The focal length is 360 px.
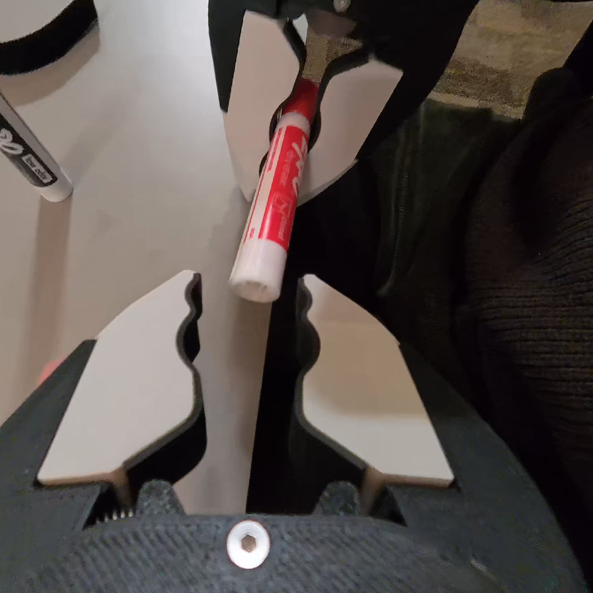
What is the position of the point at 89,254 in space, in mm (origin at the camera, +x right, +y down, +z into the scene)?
(-120, -23, 192)

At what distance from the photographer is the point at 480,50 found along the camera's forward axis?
4.343 feet

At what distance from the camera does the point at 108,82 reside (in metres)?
0.22

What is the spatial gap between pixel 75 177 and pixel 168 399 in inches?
7.59

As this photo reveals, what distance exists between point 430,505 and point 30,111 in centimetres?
28.5

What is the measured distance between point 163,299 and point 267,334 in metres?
0.10

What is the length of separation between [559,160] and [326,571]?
0.921 ft

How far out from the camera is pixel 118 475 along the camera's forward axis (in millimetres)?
59

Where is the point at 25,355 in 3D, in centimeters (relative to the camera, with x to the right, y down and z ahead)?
(-14.4, 3.2, 17.1)

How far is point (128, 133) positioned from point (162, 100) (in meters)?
0.03

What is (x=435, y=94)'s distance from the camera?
1.23m

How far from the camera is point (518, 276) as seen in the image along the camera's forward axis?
22.6cm

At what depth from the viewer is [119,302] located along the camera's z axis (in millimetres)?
188

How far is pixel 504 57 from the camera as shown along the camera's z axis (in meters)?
1.33

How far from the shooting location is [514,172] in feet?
0.91

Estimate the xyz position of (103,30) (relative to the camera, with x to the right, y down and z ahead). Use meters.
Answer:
(-0.135, -0.183, 0.234)

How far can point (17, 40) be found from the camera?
0.20m
